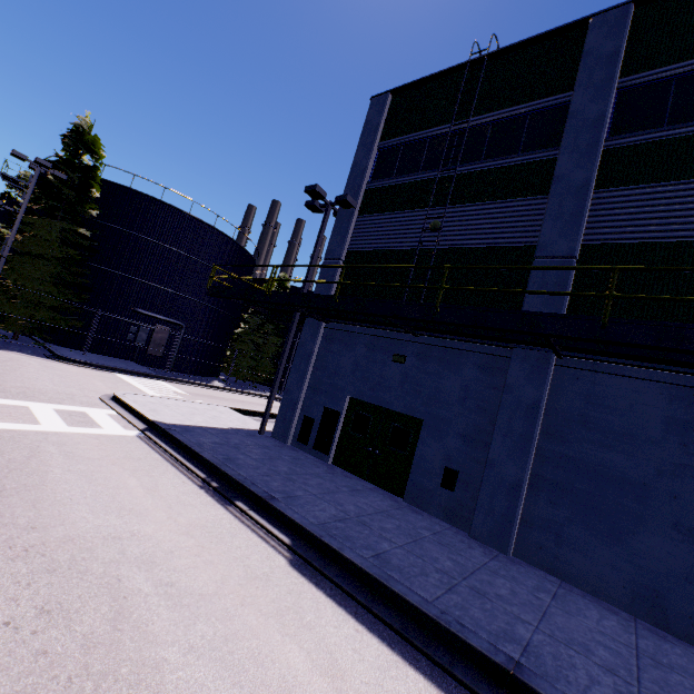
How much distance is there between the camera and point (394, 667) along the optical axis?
4279 mm

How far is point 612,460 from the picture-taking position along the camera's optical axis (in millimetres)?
7742

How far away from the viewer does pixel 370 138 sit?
14.8 metres

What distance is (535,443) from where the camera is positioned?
859 cm

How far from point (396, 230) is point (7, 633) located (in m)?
12.9

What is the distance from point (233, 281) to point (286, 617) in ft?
101

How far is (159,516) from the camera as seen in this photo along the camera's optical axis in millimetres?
6200

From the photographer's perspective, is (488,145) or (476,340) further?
(488,145)

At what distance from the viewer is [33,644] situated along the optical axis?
3.32 m

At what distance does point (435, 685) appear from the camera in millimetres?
4190

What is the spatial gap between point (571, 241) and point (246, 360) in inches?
1194

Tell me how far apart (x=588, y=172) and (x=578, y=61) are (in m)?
4.01

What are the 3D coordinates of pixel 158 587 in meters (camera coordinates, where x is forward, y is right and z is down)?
(4.49, -2.38, 3.03)

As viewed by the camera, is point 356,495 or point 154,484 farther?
point 356,495

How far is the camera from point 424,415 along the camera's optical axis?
1059 centimetres

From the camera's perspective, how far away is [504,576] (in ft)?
23.3

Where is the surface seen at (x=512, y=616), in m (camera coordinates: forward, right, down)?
(5.68, 2.63, 4.29)

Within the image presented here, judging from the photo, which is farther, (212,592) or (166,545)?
(166,545)

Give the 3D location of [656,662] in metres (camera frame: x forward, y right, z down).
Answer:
(5.55, 4.81, 4.90)

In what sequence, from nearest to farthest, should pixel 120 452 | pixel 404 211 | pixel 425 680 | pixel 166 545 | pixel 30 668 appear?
pixel 30 668
pixel 425 680
pixel 166 545
pixel 120 452
pixel 404 211

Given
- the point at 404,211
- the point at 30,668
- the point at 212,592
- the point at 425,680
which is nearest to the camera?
the point at 30,668

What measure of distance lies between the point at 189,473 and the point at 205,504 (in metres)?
1.69

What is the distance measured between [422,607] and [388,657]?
952mm
